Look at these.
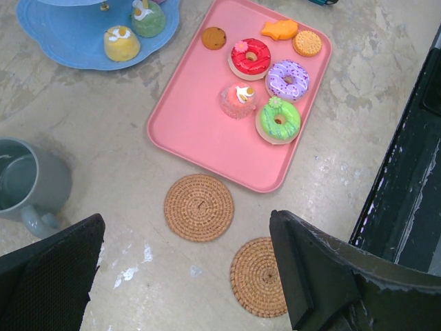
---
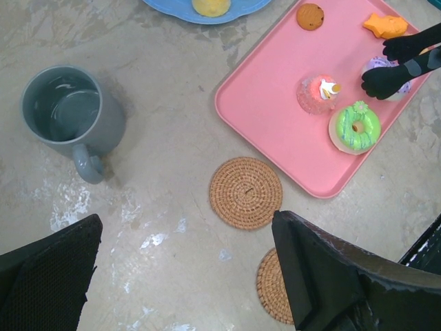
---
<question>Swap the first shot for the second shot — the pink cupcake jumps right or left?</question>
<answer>right</answer>
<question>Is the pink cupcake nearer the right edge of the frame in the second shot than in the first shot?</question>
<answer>yes</answer>
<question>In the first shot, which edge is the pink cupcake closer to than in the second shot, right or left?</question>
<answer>left</answer>
